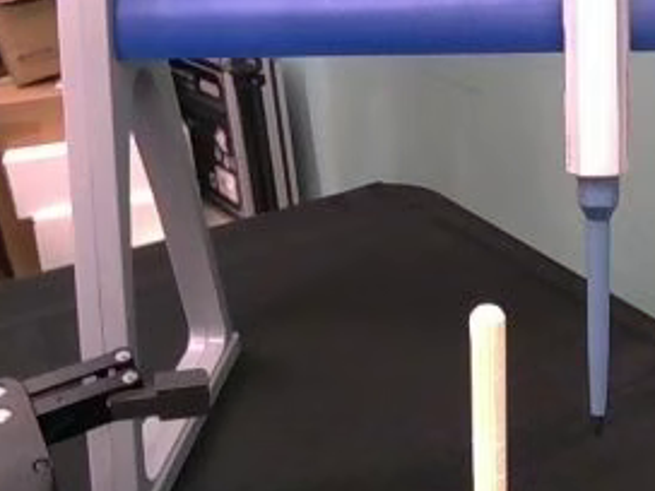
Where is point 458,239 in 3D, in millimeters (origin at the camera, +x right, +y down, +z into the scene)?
(97, -5, 694)

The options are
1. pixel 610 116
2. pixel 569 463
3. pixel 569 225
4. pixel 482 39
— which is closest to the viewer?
pixel 610 116

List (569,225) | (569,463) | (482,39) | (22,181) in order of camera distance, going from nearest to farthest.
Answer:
(482,39) < (569,463) < (569,225) < (22,181)

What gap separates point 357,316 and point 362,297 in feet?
0.08

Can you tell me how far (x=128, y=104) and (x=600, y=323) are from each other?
0.717 ft

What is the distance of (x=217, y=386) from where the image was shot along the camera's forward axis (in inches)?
21.15

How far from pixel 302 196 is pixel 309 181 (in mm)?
54

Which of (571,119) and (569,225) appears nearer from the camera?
(571,119)

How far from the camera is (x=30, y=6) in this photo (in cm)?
164.3

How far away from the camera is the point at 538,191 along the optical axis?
43.46 inches

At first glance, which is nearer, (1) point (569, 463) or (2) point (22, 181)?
(1) point (569, 463)

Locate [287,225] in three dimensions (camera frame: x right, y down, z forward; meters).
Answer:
(-0.029, -0.016, 0.742)

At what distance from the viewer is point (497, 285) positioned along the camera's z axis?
0.63m

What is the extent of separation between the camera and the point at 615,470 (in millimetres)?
450

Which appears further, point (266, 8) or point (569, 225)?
point (569, 225)

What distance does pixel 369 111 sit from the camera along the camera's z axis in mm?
1447

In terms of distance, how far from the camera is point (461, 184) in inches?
49.73

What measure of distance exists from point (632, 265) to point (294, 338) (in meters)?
0.52

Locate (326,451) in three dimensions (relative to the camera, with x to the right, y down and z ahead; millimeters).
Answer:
(0, 105, 488)

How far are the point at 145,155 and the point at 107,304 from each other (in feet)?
0.32

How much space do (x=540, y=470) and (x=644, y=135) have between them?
54.5 cm

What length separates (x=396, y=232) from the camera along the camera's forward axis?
717 mm

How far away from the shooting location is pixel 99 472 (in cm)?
43.1
